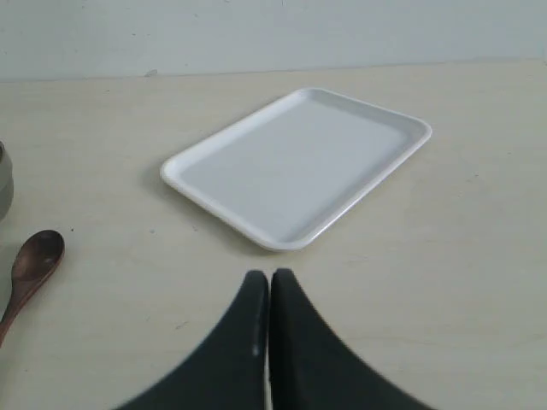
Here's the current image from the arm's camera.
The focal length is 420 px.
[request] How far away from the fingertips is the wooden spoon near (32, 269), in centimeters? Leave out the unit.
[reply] 29.2
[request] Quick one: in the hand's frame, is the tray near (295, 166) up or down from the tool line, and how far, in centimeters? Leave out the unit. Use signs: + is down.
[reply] 6.3
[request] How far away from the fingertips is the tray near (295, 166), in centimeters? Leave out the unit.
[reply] 32.6
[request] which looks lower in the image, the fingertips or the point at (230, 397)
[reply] the point at (230, 397)
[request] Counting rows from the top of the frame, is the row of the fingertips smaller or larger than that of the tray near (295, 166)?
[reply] larger
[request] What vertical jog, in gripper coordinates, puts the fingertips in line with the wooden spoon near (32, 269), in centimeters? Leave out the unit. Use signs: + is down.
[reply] 10.8
